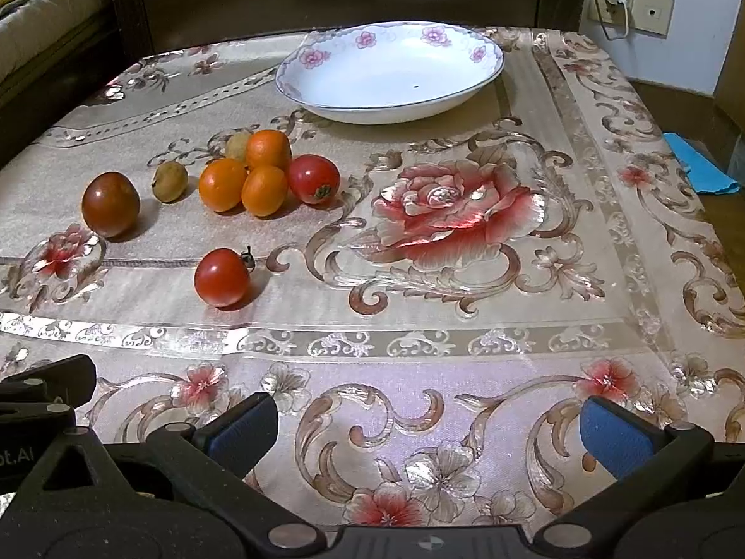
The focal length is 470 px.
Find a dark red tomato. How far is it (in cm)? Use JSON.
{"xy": [313, 177], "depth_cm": 25.4}
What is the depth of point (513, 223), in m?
0.253
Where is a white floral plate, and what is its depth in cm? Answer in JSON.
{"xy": [384, 71], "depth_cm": 37.3}
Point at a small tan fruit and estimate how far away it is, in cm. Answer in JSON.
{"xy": [170, 182], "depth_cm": 26.8}
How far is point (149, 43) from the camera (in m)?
0.430
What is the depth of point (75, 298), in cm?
22.0
